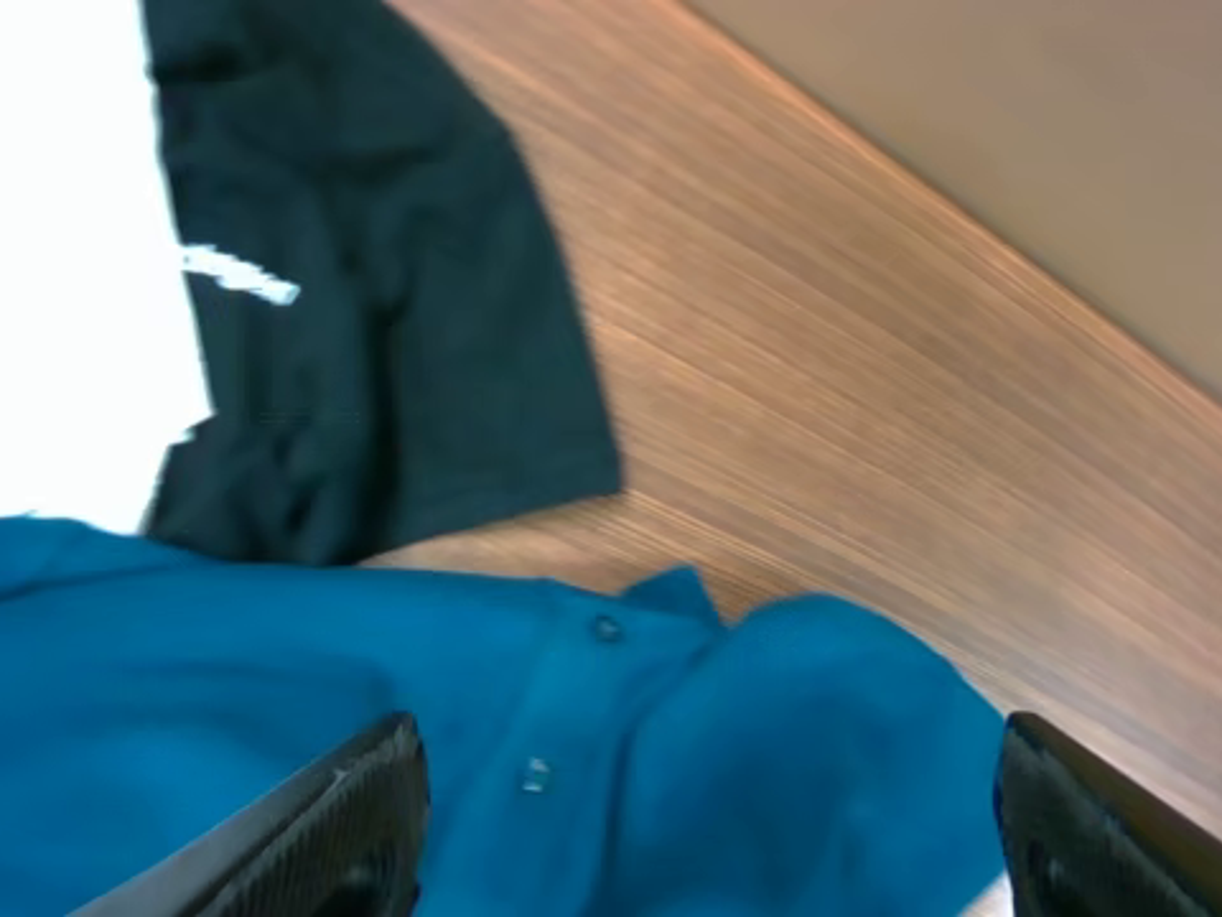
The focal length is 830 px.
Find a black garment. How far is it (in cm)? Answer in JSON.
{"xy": [408, 424], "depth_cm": 34.1}
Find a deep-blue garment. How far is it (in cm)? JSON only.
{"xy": [765, 750], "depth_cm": 31.7}
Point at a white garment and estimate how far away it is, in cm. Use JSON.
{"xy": [52, 365], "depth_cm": 28.8}
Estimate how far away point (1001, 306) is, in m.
0.479
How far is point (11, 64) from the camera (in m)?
0.289
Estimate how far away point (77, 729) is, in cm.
23.4
